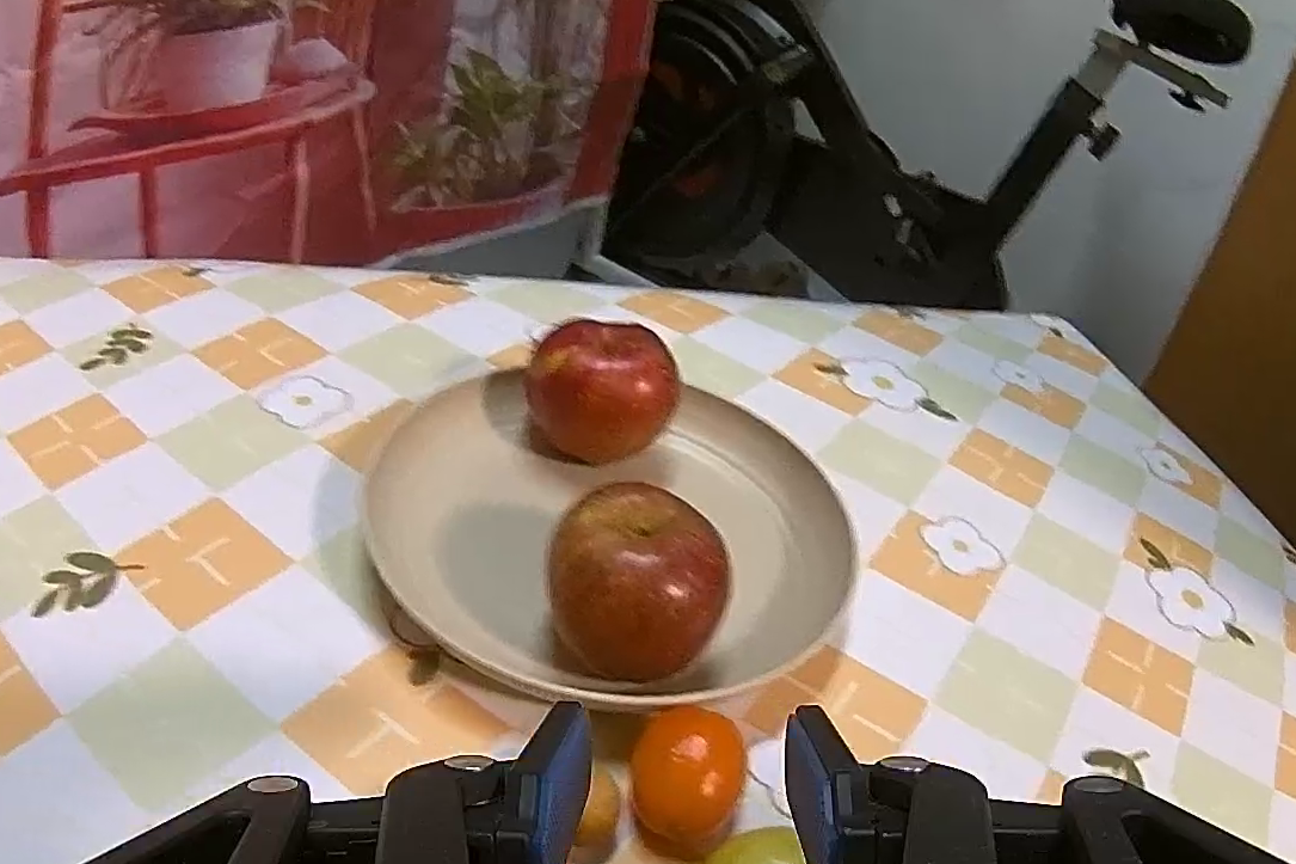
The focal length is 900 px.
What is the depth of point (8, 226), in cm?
62.1
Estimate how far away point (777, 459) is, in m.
0.403
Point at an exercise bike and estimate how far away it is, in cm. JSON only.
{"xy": [737, 48], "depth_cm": 124.1}
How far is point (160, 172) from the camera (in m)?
0.739
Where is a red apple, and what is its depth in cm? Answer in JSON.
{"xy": [638, 565], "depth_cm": 27.8}
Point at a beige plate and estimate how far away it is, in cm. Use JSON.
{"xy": [465, 507], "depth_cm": 35.6}
